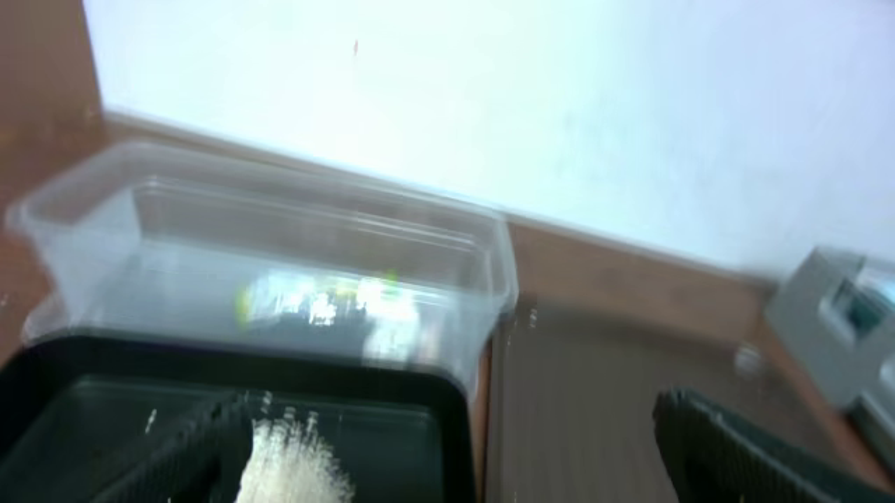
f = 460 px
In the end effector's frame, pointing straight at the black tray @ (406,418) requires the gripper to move down.
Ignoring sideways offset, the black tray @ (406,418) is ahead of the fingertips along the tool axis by 17 cm.
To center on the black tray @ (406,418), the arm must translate left.
